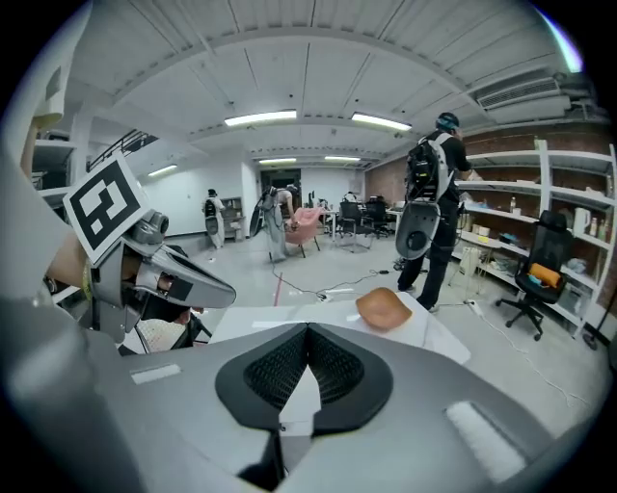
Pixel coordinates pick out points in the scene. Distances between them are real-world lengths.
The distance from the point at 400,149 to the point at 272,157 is 424 centimetres.
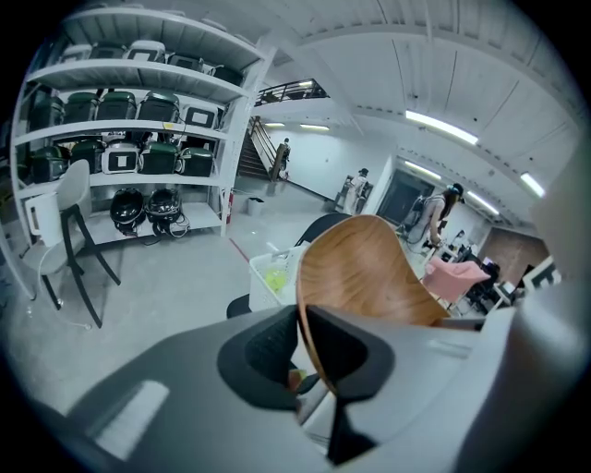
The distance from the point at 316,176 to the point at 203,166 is 426 centimetres.
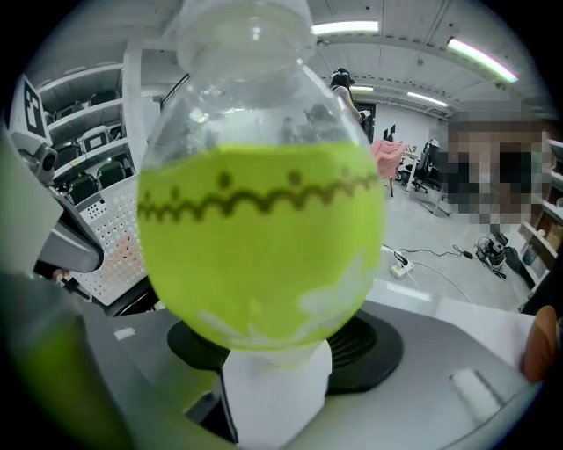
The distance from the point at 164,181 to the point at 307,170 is 6 centimetres.
